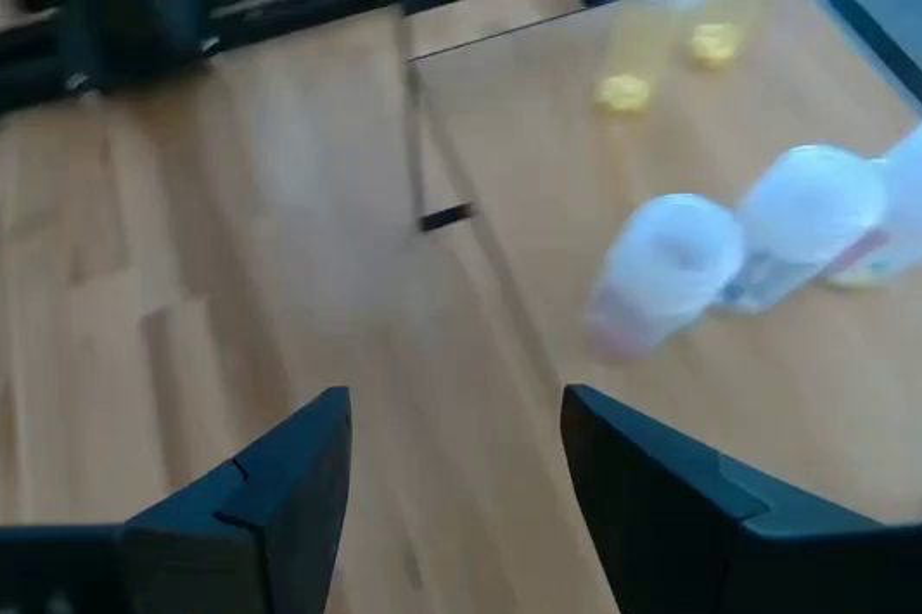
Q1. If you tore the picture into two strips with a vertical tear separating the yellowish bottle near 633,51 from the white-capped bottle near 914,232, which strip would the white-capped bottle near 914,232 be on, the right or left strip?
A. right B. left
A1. A.

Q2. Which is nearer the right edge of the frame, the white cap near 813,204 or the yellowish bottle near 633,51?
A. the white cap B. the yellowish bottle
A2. A.

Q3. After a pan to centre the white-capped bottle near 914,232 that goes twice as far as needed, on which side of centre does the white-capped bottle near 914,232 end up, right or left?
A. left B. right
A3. A.

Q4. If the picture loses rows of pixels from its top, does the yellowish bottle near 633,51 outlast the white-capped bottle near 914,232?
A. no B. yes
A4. A.

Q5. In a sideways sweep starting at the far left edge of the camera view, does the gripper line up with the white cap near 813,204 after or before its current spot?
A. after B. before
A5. A.

